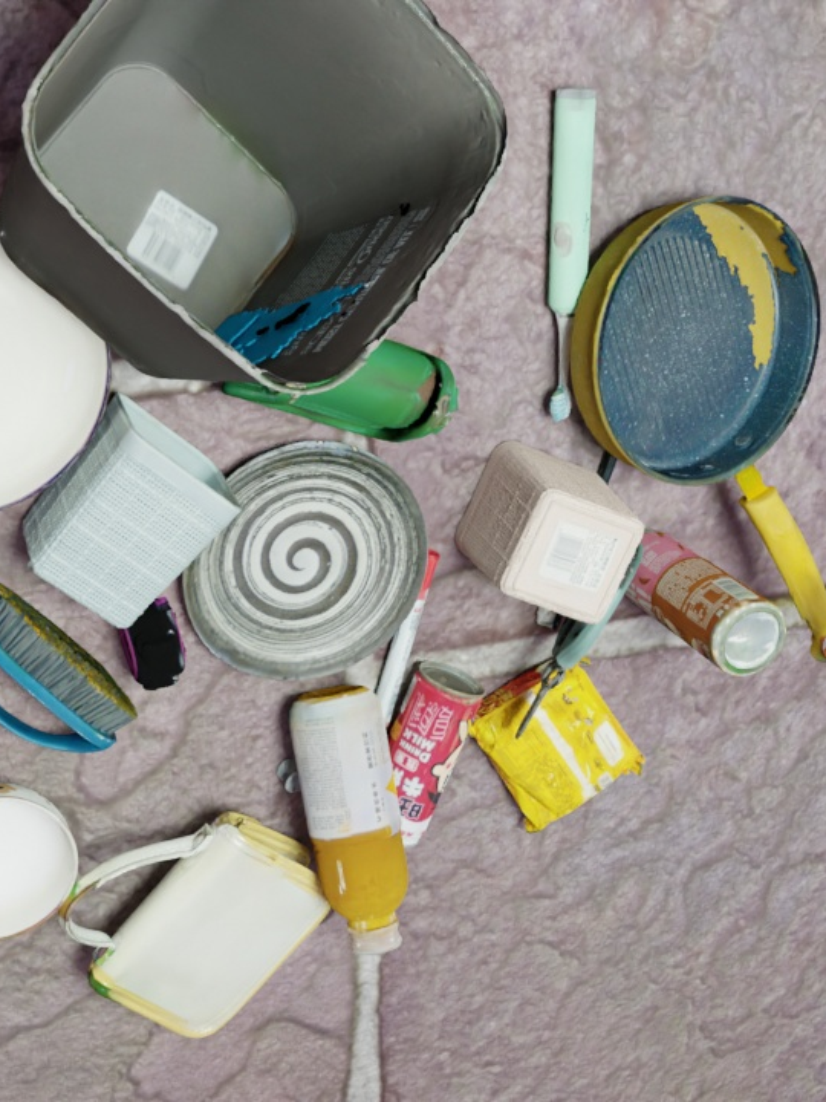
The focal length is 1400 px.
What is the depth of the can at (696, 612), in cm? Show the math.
Edges: (639, 566), (775, 655)
True size across the line of sight ≈ 11.7 cm
Apparent size = √((775 − 639)² + (655 − 566)²) = 163 px
Depth = focal length × true size ÷ apparent size = 1400 × 11.7 ÷ 163 = 100.5 cm
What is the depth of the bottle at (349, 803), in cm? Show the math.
Edges: (333, 687), (377, 954)
True size across the line of sight ≈ 19.5 cm
Apparent size = √((377 − 333)² + (954 − 687)²) = 271 px
Depth = focal length × true size ÷ apparent size = 1400 × 19.5 ÷ 271 = 100.7 cm
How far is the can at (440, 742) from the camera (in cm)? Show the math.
Edges: (468, 674), (403, 843)
True size across the line of sight ≈ 13.5 cm
Apparent size = √((468 − 403)² + (843 − 674)²) = 181 px
Depth = focal length × true size ÷ apparent size = 1400 × 13.5 ÷ 181 = 104.4 cm
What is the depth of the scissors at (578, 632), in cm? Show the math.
Edges: (642, 554), (516, 729)
True size across the line of sight ≈ 15.4 cm
Apparent size = √((642 − 516)² + (729 − 554)²) = 216 px
Depth = focal length × true size ÷ apparent size = 1400 × 15.4 ÷ 216 = 99.8 cm
